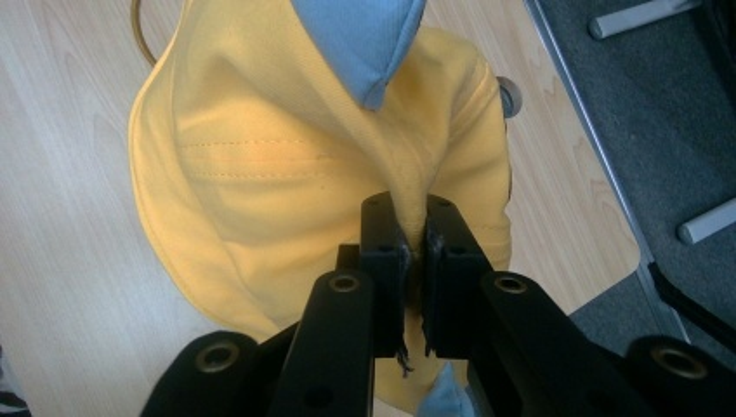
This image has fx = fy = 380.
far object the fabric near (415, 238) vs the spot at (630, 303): The spot at (630, 303).
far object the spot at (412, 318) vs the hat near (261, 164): The hat near (261, 164).
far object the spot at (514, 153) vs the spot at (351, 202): The spot at (514, 153).
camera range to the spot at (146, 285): 317 mm.
